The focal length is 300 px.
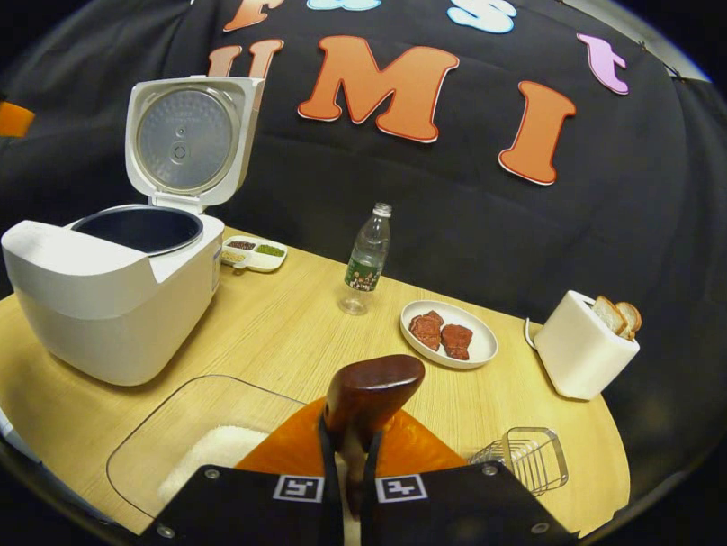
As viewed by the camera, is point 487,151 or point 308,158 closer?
point 487,151

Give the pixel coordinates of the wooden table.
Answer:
(282, 328)

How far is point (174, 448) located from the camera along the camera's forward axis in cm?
18.7

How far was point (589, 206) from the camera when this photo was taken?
57.3 centimetres

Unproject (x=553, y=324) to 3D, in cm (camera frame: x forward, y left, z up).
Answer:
(50.9, -40.7, -12.4)

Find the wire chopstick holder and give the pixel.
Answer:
(529, 456)

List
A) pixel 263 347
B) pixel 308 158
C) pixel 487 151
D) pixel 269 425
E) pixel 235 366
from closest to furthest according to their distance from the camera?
pixel 269 425 → pixel 235 366 → pixel 263 347 → pixel 487 151 → pixel 308 158

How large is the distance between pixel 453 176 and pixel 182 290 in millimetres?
627

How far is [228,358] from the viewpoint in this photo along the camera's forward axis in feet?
1.125

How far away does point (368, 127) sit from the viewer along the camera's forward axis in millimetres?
628

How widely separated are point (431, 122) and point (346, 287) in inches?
19.08

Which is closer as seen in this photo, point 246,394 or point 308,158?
point 246,394

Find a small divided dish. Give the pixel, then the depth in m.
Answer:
(255, 253), 0.663 m

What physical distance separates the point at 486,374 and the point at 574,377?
0.171 meters

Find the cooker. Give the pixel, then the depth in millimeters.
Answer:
(115, 301), 169 millimeters

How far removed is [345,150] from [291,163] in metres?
0.158

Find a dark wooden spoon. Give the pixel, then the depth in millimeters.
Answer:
(372, 391), 87 millimeters

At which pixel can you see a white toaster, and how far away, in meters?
(578, 350), 0.386 meters

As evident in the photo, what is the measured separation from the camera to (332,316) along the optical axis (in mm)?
512

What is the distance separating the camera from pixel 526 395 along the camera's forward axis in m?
0.391

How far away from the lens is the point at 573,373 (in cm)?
37.4

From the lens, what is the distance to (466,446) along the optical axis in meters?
0.279

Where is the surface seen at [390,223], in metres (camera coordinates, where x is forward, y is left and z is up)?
(0.725, -0.071, 0.142)
